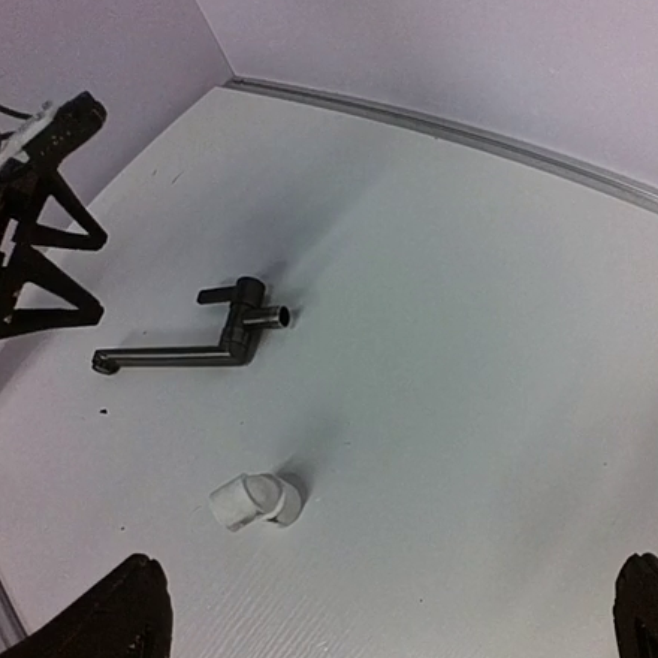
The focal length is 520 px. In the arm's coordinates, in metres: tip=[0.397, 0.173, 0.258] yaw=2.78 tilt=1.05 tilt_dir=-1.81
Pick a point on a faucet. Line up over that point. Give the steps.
Faucet: at (193, 356)
Where the gripper would land: (489, 613)
Gap right in the picture ≈ -0.255 m
Gap up in the picture ≈ 0.220 m
Picture right, in the arm's axes = (cos(yaw), sin(yaw)) = (cos(2.78), sin(2.78)) = (-0.935, 0.354)
Picture up, in the arm's axes = (-sin(yaw), cos(yaw)) = (-0.354, -0.935)
Move = gap right × picture right + gap up × picture up = -0.255 × (-0.935, 0.354) + 0.220 × (-0.354, -0.935) = (0.161, -0.296) m
Target = tip + move = (0.397, 0.173) + (0.161, -0.296) = (0.558, -0.123) m
Length of the move = √(0.161² + (-0.296)²) = 0.337 m
Lined up before the move (within 0.02 m)? 0.337 ≥ 0.02, so no
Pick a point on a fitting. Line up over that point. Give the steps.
Fitting: at (256, 498)
Where the gripper would land: (489, 613)
Gap right in the picture ≈ -0.153 m
Gap up in the picture ≈ 0.078 m
Picture right, in the arm's axes = (cos(yaw), sin(yaw)) = (cos(2.78), sin(2.78)) = (-0.935, 0.354)
Picture up, in the arm's axes = (-sin(yaw), cos(yaw)) = (-0.354, -0.935)
Move = gap right × picture right + gap up × picture up = -0.153 × (-0.935, 0.354) + 0.078 × (-0.354, -0.935) = (0.115, -0.127) m
Target = tip + move = (0.397, 0.173) + (0.115, -0.127) = (0.512, 0.046) m
Length of the move = √(0.115² + (-0.127)²) = 0.171 m
Lined up before the move (within 0.02 m)? 0.171 ≥ 0.02, so no
